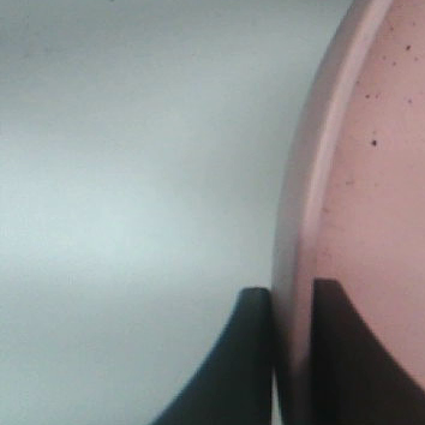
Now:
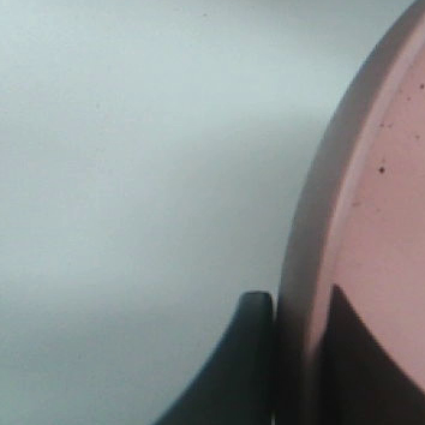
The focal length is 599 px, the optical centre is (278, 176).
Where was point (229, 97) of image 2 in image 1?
[14, 243]
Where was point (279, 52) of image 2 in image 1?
[92, 176]
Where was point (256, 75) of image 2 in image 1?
[56, 209]
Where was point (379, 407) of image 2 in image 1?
on the gripper
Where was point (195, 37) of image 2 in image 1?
out of view
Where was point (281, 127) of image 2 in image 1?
[98, 273]
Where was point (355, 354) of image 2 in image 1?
on the gripper
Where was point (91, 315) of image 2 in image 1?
out of view
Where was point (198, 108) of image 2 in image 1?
out of view
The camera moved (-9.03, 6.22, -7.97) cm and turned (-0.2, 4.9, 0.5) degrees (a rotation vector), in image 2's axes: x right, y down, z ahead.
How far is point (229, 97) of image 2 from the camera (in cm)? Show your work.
Same point in image 1: (14, 243)
Lens distortion: small
Corrected for the turn = (14, 243) rotated by (0.2, -4.9, -0.5) degrees = (-49, 246)
Parallax in x = -49 - 229 = -278 px
Pixels from centre = -49 - 278 = -327 px
Depth = (focal length · move right - pixels from centre · move ahead) / parallax = (599 · (-9.03) - (-327) · (-7.97)) / (-278) = (-5408.97 - 2606.19) / (-278) = -8015.16 / (-278) = 28.8 cm
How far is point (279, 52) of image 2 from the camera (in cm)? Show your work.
Same point in image 1: (92, 176)
Lens distortion: small
Corrected for the turn = (92, 176) rotated by (0.2, -4.9, -0.5) degrees = (34, 176)
Parallax in x = 34 - 279 = -245 px
Pixels from centre = 34 - 278 = -244 px
Depth = (focal length · move right - pixels from centre · move ahead) / parallax = (599 · (-9.03) - (-244) · (-7.97)) / (-245) = (-5408.97 - 1944.68) / (-245) = -7353.65 / (-245) = 30.0 cm
